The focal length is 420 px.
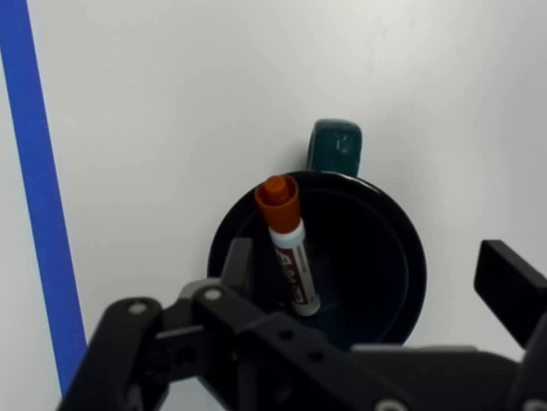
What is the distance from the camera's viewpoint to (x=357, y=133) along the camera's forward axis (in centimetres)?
21.6

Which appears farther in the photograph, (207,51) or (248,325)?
(207,51)

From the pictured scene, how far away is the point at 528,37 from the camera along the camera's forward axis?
0.277 m

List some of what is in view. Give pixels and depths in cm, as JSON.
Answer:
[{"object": "handle", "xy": [335, 145], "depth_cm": 21.2}]

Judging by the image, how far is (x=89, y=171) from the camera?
0.956 ft

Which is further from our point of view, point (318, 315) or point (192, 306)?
point (318, 315)

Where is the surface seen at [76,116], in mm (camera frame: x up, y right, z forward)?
(61, -135, 291)

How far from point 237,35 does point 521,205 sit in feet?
0.736

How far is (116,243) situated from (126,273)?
0.072 ft

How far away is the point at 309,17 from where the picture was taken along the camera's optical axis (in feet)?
0.928

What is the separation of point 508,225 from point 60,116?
0.315 m

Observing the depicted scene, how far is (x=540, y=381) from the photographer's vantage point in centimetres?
7.4

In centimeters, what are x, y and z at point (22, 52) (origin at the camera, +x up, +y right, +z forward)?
(10.4, -17.2, 29.2)

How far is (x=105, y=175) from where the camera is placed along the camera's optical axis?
0.291m

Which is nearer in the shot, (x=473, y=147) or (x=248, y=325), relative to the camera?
(x=248, y=325)

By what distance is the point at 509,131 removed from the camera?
27.9 cm

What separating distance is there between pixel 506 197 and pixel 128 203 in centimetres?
25.8

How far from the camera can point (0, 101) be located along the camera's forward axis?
0.293 metres
